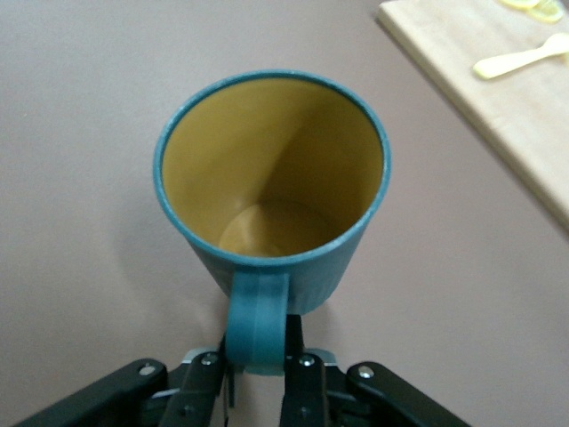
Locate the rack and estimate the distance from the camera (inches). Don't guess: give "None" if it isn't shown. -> None
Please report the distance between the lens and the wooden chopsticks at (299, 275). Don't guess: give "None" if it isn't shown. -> None
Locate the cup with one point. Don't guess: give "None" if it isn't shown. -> (267, 178)
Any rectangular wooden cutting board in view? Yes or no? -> Yes
